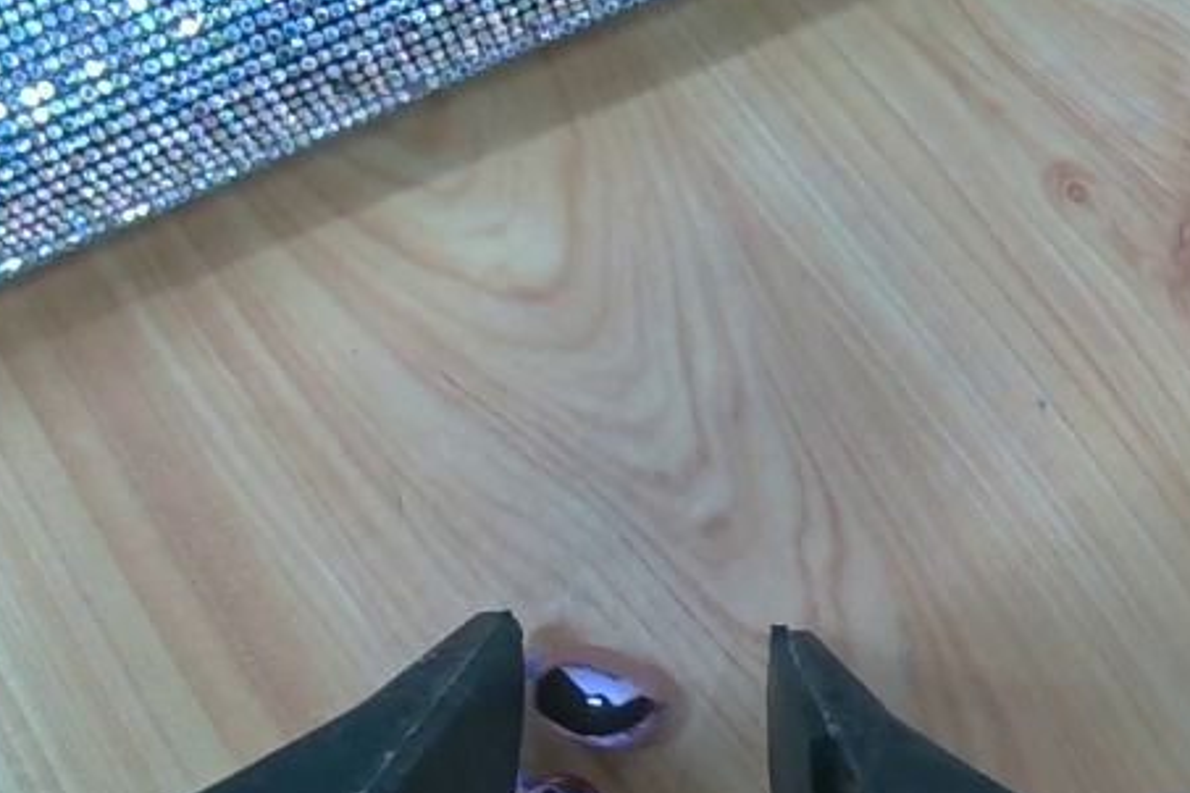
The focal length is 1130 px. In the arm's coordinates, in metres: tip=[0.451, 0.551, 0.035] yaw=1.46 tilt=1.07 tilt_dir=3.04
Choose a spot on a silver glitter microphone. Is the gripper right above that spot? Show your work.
Silver glitter microphone: pixel (182, 30)
Spot straight below the gripper: (647, 653)
Offset right in the image ≈ -0.056 m
Offset up in the image ≈ 0.075 m
Image right, in the arm's axes = (cos(yaw), sin(yaw)) = (cos(1.46), sin(1.46)) = (0.111, 0.994)
Image up, in the arm's axes = (-sin(yaw), cos(yaw)) = (-0.994, 0.111)
Move = offset right × image right + offset up × image up = -0.056 × (0.111, 0.994) + 0.075 × (-0.994, 0.111) = (-0.081, -0.047) m
Target = tip + move = (0.451, 0.551) + (-0.081, -0.047) = (0.370, 0.504) m
Distance to move = √((-0.081)² + (-0.047)²) = 0.094 m
Lined up (within 0.02 m)? 0.094 ≥ 0.02, so no
